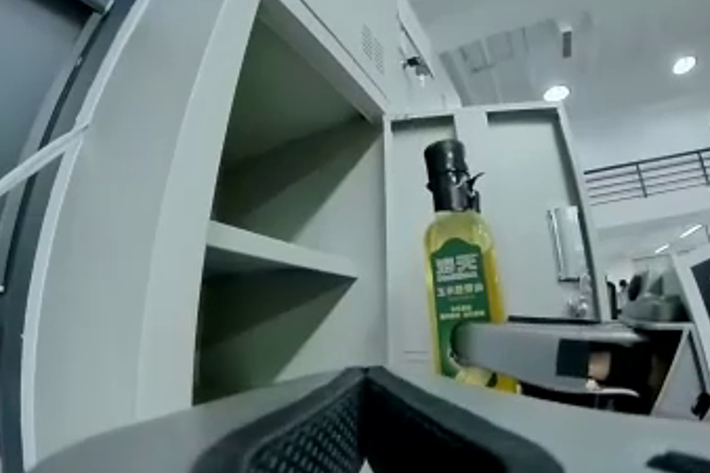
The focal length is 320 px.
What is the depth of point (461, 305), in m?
0.187
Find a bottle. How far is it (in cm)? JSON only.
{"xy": [458, 244], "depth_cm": 20.0}
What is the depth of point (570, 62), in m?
4.039
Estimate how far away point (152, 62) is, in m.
0.285
